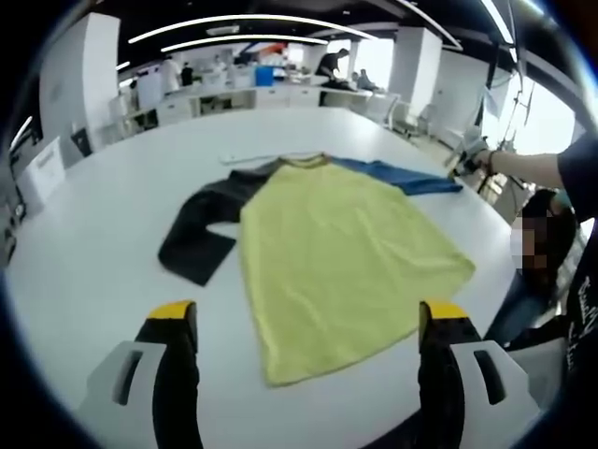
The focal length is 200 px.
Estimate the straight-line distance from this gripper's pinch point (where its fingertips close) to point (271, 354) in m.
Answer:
0.10

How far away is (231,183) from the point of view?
1.207 feet

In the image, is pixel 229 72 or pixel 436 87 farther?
pixel 436 87

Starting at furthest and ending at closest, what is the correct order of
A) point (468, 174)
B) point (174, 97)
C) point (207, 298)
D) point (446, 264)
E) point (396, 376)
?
point (174, 97)
point (468, 174)
point (446, 264)
point (207, 298)
point (396, 376)

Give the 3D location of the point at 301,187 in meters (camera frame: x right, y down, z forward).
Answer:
(-0.010, -0.063, 0.381)

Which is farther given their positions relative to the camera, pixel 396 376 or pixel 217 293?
pixel 217 293

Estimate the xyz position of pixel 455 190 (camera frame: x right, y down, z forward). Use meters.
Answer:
(0.453, -0.090, 0.474)

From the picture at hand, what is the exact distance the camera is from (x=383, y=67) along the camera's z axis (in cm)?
365.6

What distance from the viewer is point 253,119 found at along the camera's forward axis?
0.74 m

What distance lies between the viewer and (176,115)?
5.243ft

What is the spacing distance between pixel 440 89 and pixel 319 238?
5179 millimetres

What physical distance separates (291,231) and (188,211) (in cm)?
17.5

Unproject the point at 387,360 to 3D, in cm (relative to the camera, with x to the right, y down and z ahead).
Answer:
(9.0, 15.6, 16.6)

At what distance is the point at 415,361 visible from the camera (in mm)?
161

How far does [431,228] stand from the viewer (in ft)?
1.09

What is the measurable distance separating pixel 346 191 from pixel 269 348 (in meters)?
0.31

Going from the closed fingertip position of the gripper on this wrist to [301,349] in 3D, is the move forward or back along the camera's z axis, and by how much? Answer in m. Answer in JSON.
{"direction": "forward", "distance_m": 0.051}

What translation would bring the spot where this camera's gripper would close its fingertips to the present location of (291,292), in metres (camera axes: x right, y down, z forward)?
(-0.015, 0.036, 0.102)

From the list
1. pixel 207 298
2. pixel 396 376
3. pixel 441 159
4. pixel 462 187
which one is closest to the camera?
pixel 396 376

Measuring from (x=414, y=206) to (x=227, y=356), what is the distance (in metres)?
0.42

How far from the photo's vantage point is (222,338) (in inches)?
6.81

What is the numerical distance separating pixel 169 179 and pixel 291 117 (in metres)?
0.60

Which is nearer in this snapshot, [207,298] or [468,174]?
[207,298]

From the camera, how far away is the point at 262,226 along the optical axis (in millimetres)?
299

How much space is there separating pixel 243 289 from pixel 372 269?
0.17m

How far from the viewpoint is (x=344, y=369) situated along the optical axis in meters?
0.16

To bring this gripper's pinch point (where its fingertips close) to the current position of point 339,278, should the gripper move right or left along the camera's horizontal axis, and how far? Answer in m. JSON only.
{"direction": "right", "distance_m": 0.045}
